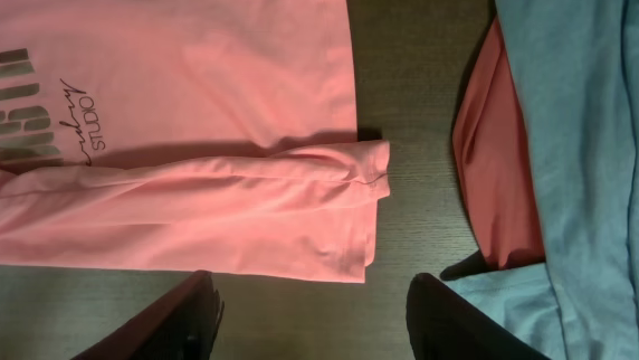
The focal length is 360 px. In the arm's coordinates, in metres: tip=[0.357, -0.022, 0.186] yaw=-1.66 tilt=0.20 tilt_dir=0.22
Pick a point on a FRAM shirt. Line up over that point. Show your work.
FRAM shirt: pixel (153, 69)
Where the gripper would land: (327, 147)
Offset right in the image ≈ -0.136 m
Offset up in the image ≈ 0.056 m
Image right, in the arm's axes = (cos(yaw), sin(yaw)) = (cos(-1.66), sin(-1.66)) = (-0.089, -0.996)
Image up, in the arm's axes = (-sin(yaw), cos(yaw)) = (0.996, -0.089)
Move = offset right × image right + offset up × image up = -0.136 × (-0.089, -0.996) + 0.056 × (0.996, -0.089) = (0.068, 0.130) m
Goal = tip + move = (0.357, -0.022) + (0.068, 0.130) = (0.425, 0.108) m
Length of the move = √(0.068² + 0.130²) = 0.147 m
Lined up to begin with (within 0.02 m)? 0.147 ≥ 0.02, so no
